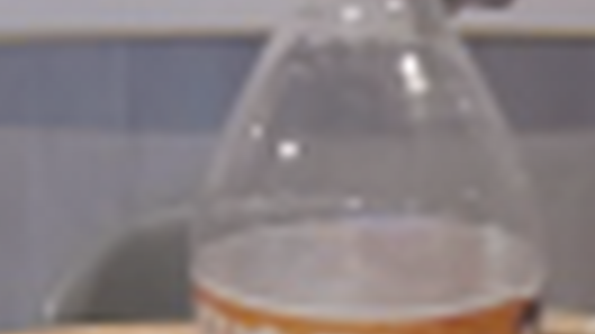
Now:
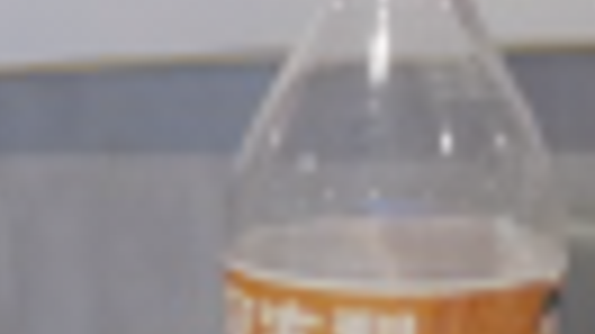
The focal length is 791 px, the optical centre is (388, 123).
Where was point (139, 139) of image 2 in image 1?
out of view
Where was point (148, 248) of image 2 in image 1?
out of view
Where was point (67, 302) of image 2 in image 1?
out of view
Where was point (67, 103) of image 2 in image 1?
out of view
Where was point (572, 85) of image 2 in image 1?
hidden
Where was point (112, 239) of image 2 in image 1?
out of view
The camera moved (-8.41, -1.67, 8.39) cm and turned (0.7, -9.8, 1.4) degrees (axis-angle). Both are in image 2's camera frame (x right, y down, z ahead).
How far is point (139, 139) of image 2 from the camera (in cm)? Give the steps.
Match in image 1: out of view, so can't triangulate
Depth by eye ~ 135.3 cm
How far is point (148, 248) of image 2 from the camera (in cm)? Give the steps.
Match in image 1: out of view, so can't triangulate
Depth by eye ~ 137.4 cm
